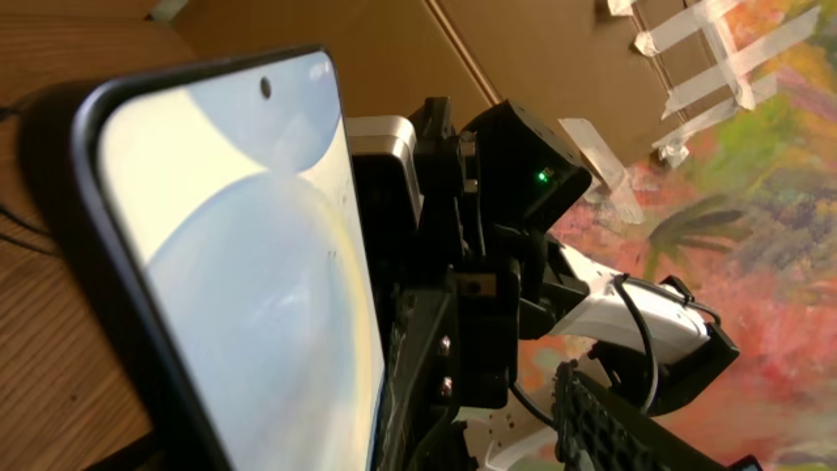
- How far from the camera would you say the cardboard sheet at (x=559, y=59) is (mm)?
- 859 mm
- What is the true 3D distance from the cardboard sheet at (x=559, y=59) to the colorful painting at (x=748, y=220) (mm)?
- 622 mm
